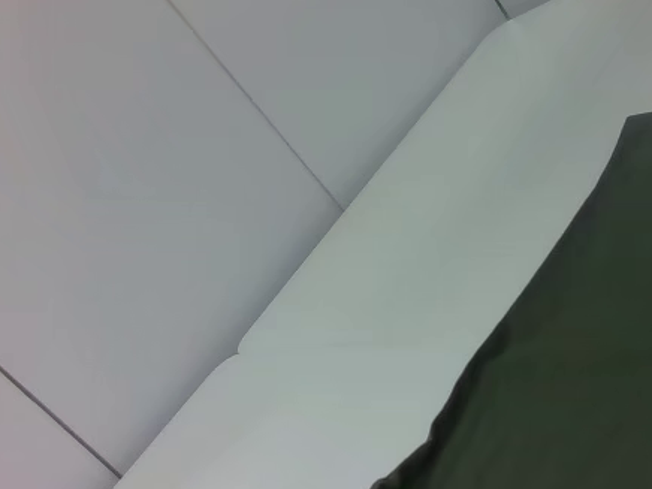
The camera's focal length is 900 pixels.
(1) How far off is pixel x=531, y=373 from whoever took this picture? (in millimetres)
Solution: Its depth is about 534 mm.
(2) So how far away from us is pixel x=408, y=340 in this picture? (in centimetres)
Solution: 68.0 cm from the camera.
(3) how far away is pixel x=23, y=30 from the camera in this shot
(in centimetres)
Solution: The camera is 87.7 cm from pixel x=23, y=30.
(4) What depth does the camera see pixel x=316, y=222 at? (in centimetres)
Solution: Its depth is about 104.6 cm.
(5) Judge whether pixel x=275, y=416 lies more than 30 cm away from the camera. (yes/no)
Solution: yes
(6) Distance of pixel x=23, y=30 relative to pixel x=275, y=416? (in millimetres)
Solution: It comes to 440 mm.
